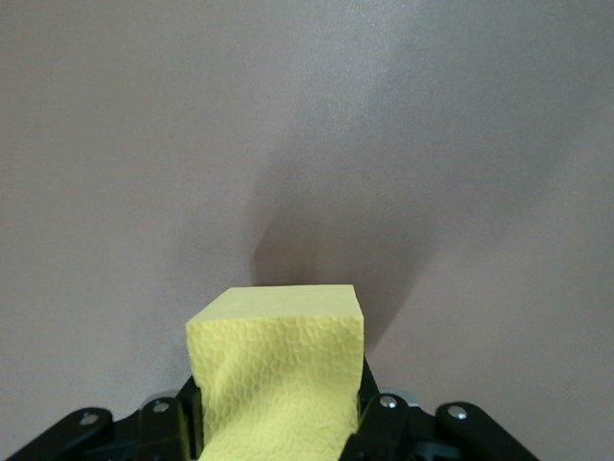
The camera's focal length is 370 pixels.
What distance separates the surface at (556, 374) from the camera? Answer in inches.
~8.0 inches
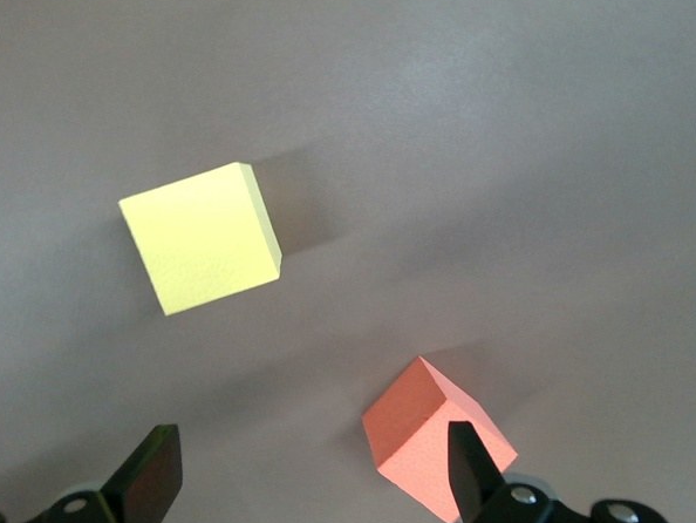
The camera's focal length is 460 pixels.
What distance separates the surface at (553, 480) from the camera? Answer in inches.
~13.6 inches
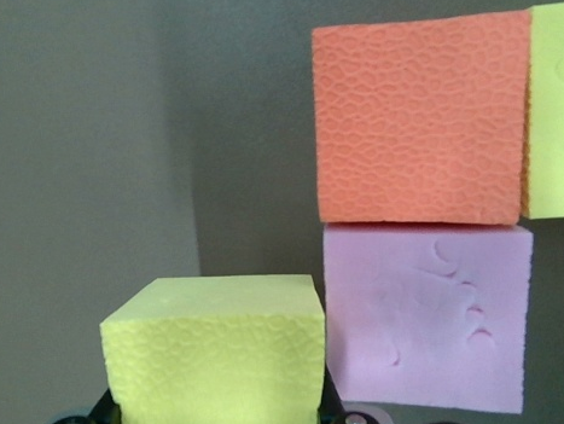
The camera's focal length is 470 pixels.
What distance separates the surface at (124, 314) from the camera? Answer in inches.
~4.9 inches
